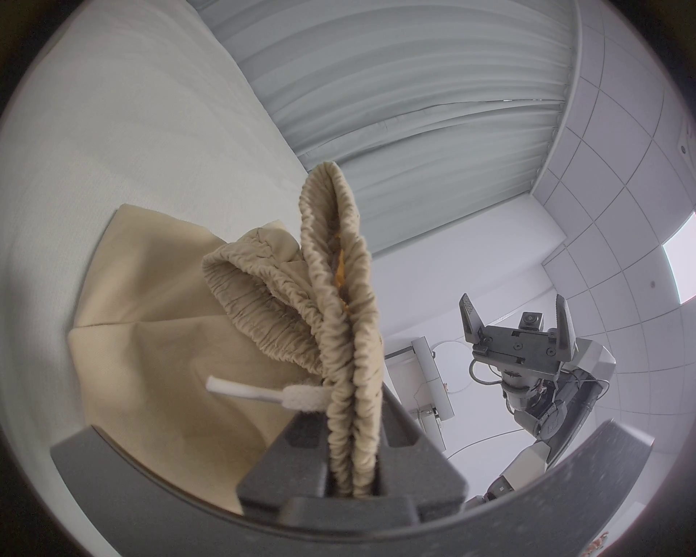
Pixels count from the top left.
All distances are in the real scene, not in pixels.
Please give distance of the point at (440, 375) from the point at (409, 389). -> approx. 44 cm
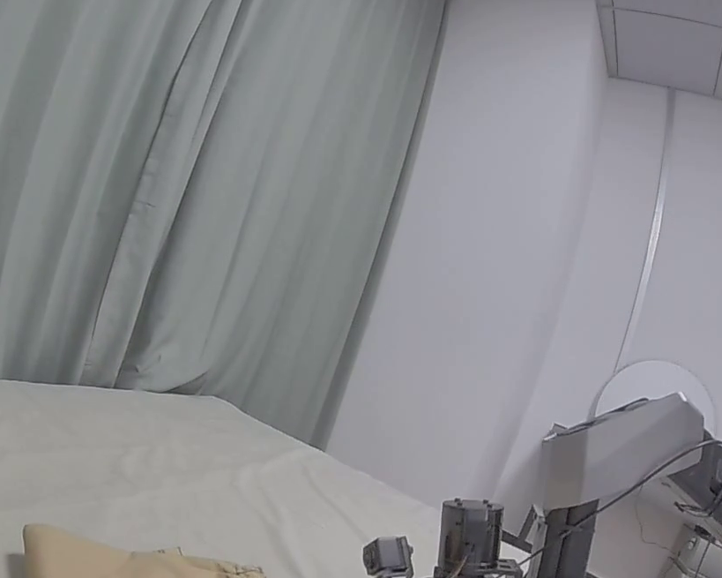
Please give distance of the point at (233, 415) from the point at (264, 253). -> approx. 62 cm
